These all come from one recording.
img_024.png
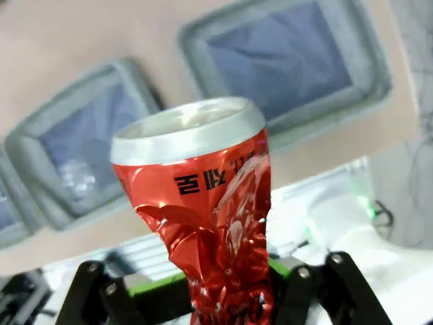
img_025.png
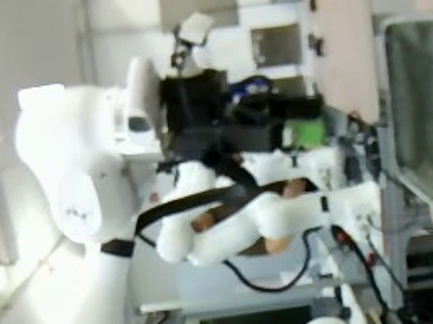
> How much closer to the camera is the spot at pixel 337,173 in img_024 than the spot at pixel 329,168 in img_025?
188.1 cm.
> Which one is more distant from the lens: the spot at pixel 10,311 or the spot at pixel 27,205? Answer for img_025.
The spot at pixel 27,205.
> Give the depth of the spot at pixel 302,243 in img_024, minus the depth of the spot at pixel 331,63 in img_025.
-169.3 cm.
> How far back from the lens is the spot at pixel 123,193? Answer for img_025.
69.2 cm.
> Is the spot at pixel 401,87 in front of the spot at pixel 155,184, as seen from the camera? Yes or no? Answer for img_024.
No.
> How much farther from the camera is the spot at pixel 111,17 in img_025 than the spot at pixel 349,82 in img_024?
550.4 cm.
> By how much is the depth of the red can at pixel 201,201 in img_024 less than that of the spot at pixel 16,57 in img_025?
395.2 cm.
